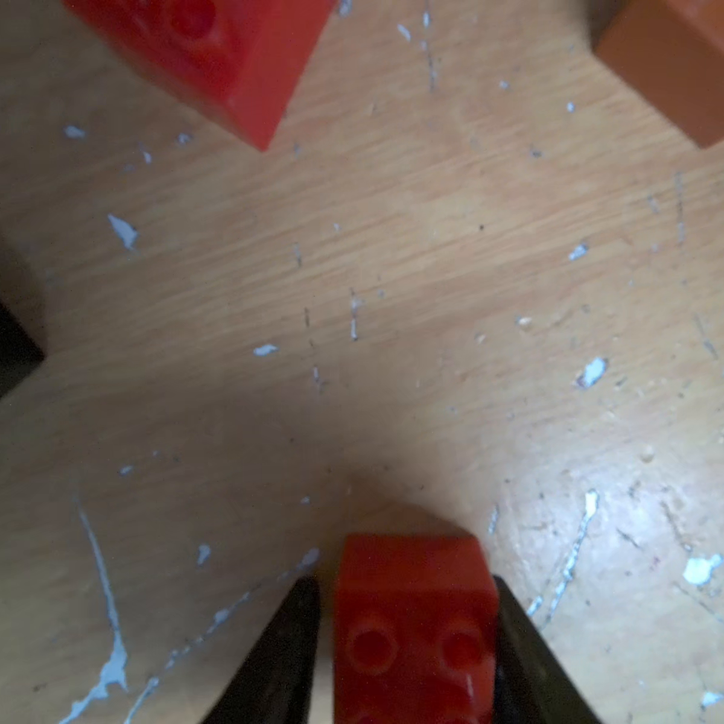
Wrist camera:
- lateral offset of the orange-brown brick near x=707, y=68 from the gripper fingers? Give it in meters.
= right 0.056
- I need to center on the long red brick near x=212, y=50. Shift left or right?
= left
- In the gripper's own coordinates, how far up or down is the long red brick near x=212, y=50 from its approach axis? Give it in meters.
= up 0.101
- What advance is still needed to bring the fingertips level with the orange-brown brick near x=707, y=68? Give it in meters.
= 0.024
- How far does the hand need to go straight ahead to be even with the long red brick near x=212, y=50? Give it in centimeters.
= 1.5
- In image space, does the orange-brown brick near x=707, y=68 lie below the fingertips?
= no
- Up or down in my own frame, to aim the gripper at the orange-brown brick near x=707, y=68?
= up
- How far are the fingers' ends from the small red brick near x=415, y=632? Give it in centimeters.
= 2.0
